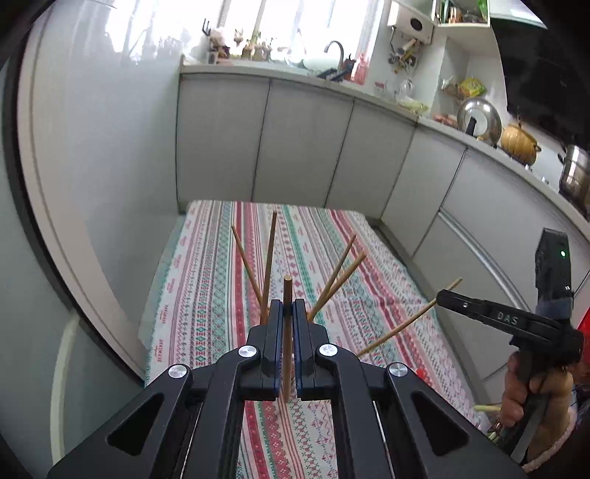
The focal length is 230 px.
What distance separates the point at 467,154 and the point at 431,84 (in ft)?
2.823

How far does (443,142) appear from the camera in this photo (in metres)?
0.818

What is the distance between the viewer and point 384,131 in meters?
1.002

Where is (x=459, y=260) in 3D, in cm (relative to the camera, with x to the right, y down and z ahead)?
(73.8, 5.1, 77.4)

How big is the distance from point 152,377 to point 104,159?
464mm

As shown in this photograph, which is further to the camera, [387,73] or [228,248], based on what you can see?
[387,73]

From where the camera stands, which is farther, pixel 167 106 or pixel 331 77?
pixel 331 77

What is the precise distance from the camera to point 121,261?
51.0cm

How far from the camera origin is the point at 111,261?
453 millimetres

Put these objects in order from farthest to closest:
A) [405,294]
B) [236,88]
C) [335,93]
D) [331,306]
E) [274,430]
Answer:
1. [335,93]
2. [236,88]
3. [405,294]
4. [331,306]
5. [274,430]

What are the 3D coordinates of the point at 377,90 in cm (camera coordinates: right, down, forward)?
(66.4, -117.7, 128.3)

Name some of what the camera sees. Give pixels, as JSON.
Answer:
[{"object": "chopstick", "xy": [287, 294]}]

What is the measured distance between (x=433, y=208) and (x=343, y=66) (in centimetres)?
115.8

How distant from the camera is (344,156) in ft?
3.530

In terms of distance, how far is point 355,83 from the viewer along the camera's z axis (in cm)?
127.7

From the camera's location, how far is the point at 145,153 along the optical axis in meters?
0.591

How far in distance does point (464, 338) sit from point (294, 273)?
82.0 centimetres

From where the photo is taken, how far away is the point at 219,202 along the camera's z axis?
68.6cm
